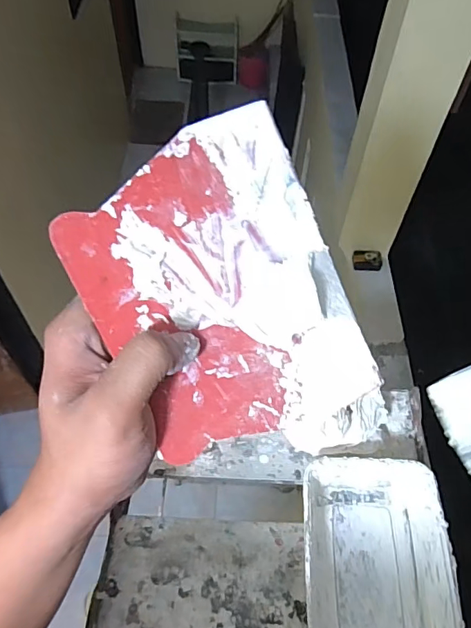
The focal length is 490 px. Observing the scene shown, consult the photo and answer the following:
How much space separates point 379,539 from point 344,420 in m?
0.111

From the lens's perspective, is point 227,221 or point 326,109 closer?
point 227,221

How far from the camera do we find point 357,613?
0.394m

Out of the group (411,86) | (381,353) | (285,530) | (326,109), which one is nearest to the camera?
(285,530)

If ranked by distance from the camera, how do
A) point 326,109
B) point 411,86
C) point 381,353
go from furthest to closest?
point 326,109, point 381,353, point 411,86

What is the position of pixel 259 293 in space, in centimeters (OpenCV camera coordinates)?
(1.3, -1.1, 26.8)

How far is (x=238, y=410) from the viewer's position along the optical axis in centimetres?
26.3

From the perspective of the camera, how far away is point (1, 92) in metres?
2.068

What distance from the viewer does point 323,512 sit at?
1.449 ft

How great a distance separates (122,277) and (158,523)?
11.01 inches

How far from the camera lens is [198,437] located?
257 mm

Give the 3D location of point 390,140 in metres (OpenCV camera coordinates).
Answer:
(0.431, -0.480, 1.380)

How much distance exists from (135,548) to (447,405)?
317 millimetres

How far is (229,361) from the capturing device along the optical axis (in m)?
0.263

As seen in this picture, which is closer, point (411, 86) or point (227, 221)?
point (227, 221)

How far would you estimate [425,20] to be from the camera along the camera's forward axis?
45.20 inches

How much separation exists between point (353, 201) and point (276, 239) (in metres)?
1.390

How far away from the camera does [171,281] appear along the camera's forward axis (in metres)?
0.256

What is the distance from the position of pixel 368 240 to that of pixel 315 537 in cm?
137.7

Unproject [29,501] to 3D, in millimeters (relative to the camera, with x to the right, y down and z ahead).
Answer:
(-105, 96, 252)

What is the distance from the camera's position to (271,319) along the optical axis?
26.8 centimetres

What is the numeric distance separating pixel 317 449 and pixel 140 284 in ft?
0.948

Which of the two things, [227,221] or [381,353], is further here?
[381,353]
